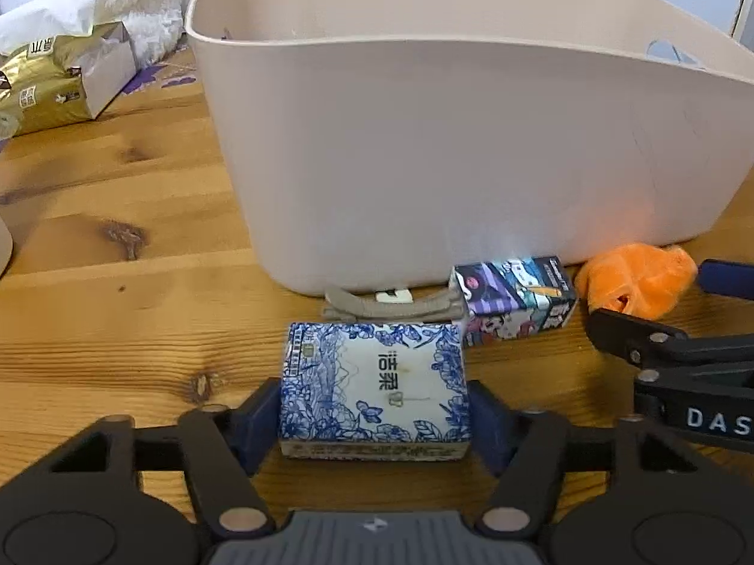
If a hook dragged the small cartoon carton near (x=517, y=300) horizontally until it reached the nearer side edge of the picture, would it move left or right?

Right.

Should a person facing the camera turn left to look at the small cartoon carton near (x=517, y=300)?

Yes.

